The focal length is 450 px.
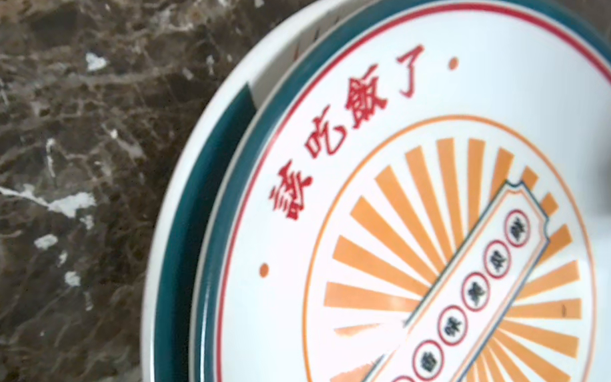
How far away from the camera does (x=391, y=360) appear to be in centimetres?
13.7

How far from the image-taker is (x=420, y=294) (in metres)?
0.144

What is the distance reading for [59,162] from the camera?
0.100m

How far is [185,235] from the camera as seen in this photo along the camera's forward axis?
0.096m

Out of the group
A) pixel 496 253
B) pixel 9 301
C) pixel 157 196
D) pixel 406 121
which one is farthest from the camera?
pixel 496 253

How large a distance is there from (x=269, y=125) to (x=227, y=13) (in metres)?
0.043

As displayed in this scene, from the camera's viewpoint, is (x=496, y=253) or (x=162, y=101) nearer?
(x=162, y=101)

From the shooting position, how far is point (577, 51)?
0.540 feet

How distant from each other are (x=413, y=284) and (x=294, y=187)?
0.168 feet

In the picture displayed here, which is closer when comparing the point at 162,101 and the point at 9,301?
the point at 9,301

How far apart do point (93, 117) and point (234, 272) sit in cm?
5.1

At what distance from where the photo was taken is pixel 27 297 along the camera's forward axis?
9.4 cm

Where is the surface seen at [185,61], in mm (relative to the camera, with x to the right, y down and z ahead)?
(-33, -33, 120)

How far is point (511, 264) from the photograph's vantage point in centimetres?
16.3

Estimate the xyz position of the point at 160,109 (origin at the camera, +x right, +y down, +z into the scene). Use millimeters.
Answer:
(-39, -20, 115)

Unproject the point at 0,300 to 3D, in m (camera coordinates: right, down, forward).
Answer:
(-0.070, 0.024, 0.090)

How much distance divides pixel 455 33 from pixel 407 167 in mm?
37

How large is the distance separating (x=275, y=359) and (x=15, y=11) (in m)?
0.102

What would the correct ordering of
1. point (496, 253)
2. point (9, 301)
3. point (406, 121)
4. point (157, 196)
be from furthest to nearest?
point (496, 253)
point (406, 121)
point (157, 196)
point (9, 301)

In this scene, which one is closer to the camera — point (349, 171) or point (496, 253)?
point (349, 171)

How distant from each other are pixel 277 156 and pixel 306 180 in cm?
1.2

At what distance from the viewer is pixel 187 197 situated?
0.318 ft

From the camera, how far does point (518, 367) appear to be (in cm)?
16.1
